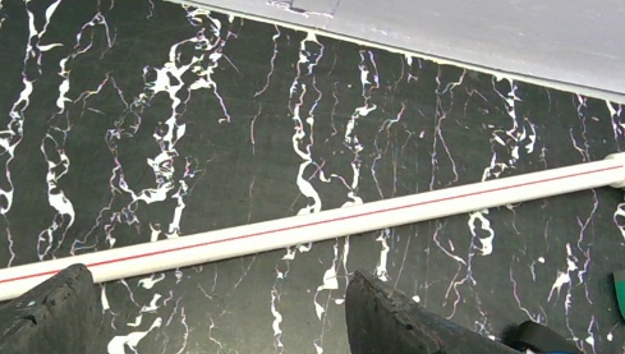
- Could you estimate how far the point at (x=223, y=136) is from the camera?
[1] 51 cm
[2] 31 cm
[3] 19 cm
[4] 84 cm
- 1
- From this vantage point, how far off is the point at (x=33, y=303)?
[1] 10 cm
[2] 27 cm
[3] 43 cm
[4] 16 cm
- 1
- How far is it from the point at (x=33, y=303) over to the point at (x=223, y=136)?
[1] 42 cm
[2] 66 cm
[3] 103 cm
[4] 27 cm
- 1
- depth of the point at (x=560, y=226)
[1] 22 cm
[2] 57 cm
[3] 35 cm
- 2
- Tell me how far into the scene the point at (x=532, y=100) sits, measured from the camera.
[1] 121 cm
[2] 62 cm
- 2
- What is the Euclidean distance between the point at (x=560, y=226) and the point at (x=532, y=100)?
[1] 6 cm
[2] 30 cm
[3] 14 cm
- 3
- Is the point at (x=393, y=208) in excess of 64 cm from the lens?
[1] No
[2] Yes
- 1
